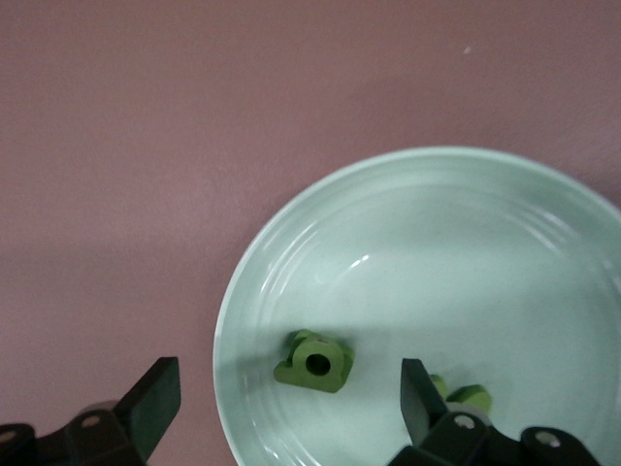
The nearer to the camera, of pixel <540, 259> and pixel <33, 162>, is pixel <540, 259>.
Relative to the camera, pixel <127, 317> sits at a depth of 210 millimeters.
Measured in 3D, the distance from the green plate seen at <467, 243> to pixel <32, 101> is 246 millimeters.
The scene depth at the green letter seen at <315, 361> is 180 millimeters.
As for pixel <378, 209> and pixel <32, 101>, the farther away is pixel <32, 101>.
Seen from the camera, pixel <99, 167> lies further off than the green plate seen at <467, 243> by about 32 millimeters.
